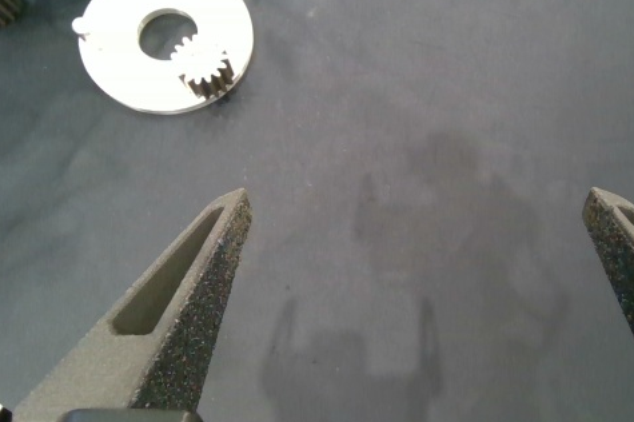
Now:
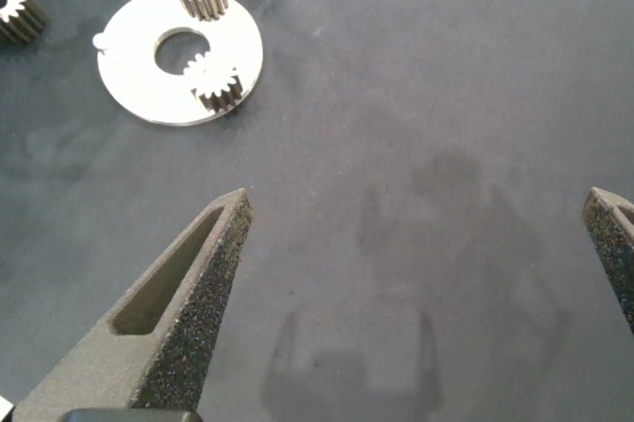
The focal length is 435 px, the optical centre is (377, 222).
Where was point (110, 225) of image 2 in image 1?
[97, 219]
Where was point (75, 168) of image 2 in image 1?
[59, 160]
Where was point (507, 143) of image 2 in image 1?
[510, 130]
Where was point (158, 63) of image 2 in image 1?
[143, 48]
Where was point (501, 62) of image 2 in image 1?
[503, 44]
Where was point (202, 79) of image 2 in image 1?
[190, 64]
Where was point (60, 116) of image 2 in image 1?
[42, 105]
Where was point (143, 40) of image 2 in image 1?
[126, 23]
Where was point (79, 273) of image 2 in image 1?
[67, 269]
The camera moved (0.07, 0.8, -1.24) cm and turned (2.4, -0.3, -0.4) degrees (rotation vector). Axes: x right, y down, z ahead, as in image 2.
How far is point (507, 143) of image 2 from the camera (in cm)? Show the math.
Match in image 1: (510, 130)
Lens distortion: small
Corrected for the turn = (510, 130) rotated by (-2.4, 0.3, 0.4) degrees = (512, 150)
Parallax in y = 150 - 143 = 7 px, too small to triangulate
Estimated depth ≈ 39.0 cm
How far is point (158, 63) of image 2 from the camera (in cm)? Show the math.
Match in image 1: (143, 48)
Lens distortion: small
Corrected for the turn = (143, 48) rotated by (-2.4, 0.3, 0.4) degrees = (151, 68)
Parallax in x = 151 - 158 = -7 px, too small to triangulate
Estimated depth ≈ 38.3 cm
